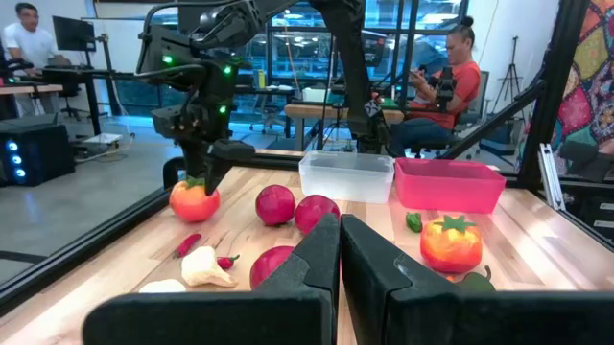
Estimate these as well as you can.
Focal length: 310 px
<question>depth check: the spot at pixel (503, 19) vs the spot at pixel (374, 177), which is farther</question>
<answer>It would be the spot at pixel (503, 19).</answer>
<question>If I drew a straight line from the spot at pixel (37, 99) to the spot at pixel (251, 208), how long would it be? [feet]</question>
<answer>Somewhere around 13.3 feet.</answer>
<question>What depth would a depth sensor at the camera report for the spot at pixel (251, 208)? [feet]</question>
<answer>1.9 feet from the camera.</answer>
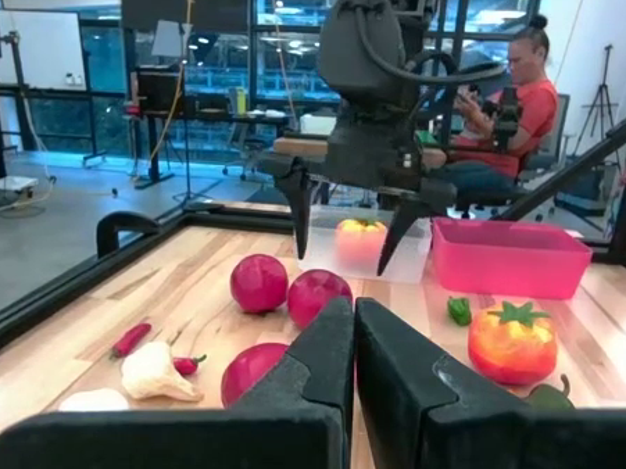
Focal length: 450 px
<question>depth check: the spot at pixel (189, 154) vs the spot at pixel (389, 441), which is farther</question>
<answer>It would be the spot at pixel (189, 154).</answer>
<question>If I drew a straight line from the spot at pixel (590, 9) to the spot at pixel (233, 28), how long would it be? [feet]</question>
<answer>Somewhere around 10.1 feet.</answer>
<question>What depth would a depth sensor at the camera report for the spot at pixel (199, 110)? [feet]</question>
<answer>12.4 feet from the camera.</answer>
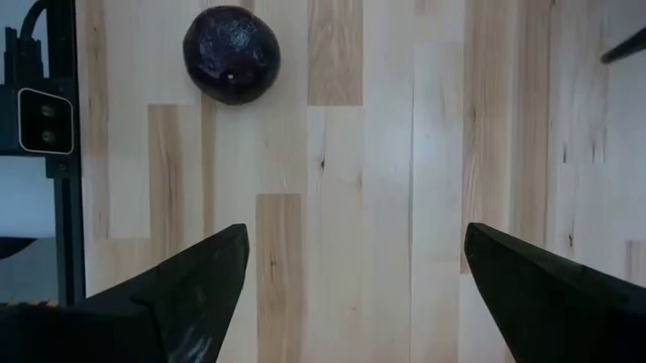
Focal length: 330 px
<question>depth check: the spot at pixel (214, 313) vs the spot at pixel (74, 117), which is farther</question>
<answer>It would be the spot at pixel (74, 117).</answer>
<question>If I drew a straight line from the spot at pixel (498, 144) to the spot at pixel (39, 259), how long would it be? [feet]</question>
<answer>Somewhere around 1.3 feet.</answer>
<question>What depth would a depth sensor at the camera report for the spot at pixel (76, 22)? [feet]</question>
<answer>0.9 feet from the camera.</answer>
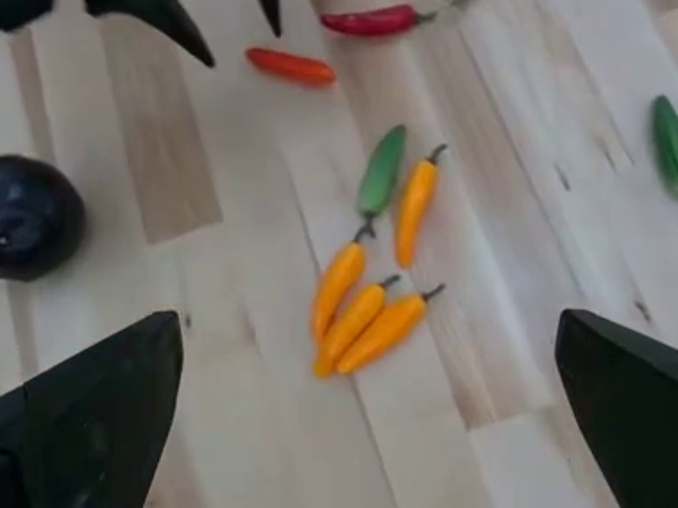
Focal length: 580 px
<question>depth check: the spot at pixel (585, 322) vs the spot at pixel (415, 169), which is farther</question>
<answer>It would be the spot at pixel (415, 169).</answer>
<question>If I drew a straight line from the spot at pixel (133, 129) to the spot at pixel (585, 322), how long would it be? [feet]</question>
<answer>Somewhere around 1.0 feet.</answer>
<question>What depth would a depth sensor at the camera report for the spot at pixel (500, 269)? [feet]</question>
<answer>1.0 feet from the camera.</answer>
